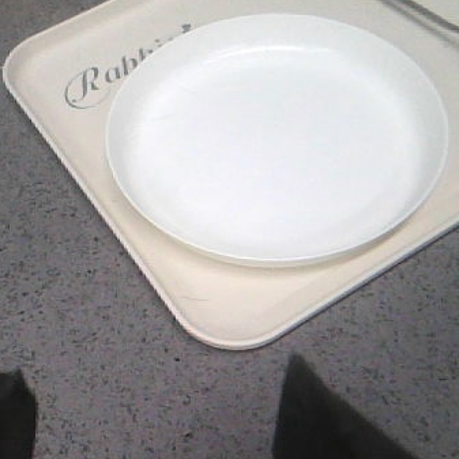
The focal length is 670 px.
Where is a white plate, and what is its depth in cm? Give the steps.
Location: (277, 140)
Endpoints: (106, 140), (447, 140)
Size in pixels = 447 − 106 = 341 px
Physical size ≈ 18.2 cm
Depth = focal length × physical size / size in pixels = 670 × 18.2 / 341 = 35.8 cm
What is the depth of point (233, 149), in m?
0.38
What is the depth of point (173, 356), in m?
0.32
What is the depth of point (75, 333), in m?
0.33
